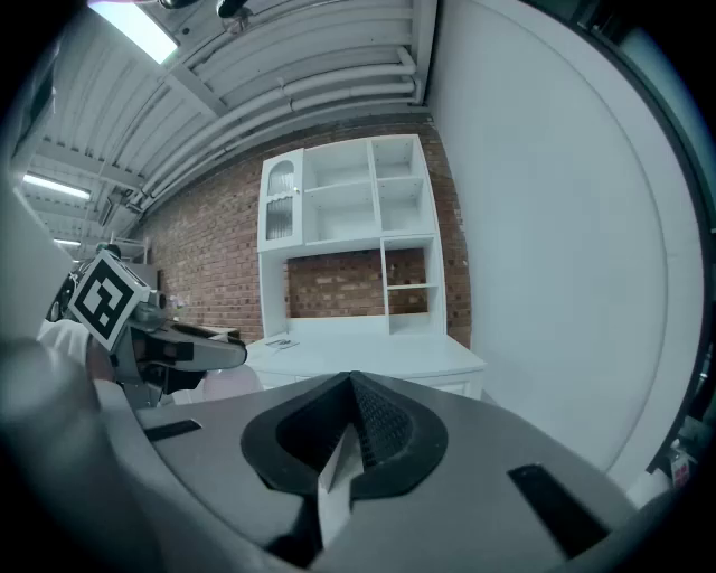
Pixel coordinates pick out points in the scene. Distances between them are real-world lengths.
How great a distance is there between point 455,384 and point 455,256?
2.890 ft

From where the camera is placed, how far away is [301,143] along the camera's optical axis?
1.197m

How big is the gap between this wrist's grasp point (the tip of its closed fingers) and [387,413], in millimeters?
45

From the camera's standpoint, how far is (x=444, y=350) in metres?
0.571

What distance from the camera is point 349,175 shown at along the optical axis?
1.036m

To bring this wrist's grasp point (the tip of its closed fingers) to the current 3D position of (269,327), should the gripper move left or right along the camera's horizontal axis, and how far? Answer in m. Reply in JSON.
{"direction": "left", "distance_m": 0.520}

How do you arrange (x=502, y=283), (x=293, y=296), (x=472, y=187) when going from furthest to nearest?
(x=293, y=296) → (x=472, y=187) → (x=502, y=283)

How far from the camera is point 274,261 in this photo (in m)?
1.021

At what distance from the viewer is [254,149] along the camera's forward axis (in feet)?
4.222

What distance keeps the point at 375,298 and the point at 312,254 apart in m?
0.509

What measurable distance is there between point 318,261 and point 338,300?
0.312 m

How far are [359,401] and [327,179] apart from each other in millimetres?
1287

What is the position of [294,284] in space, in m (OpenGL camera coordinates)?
(-0.457, 0.019, -1.195)

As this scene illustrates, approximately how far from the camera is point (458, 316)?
1.045 meters

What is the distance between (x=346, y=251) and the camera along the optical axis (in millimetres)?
1054

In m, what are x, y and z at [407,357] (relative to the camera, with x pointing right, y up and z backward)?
(0.179, -0.248, -0.558)

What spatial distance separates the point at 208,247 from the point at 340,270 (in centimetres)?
141.4

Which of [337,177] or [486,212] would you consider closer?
[486,212]

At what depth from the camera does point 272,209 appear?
88.4 cm

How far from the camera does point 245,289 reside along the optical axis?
4.179 feet

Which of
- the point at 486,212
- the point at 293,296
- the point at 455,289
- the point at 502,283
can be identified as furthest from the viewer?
the point at 293,296

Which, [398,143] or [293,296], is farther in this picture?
[293,296]

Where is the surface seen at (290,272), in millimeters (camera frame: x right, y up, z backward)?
(-495, 110, -1199)

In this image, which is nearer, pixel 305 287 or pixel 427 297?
pixel 427 297

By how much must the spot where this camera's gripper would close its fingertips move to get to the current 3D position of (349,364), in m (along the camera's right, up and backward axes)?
(-0.018, -0.208, -0.436)

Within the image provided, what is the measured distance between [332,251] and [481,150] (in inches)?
40.71

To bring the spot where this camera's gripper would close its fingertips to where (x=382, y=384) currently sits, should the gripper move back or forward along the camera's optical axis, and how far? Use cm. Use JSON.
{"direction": "back", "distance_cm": 2.0}
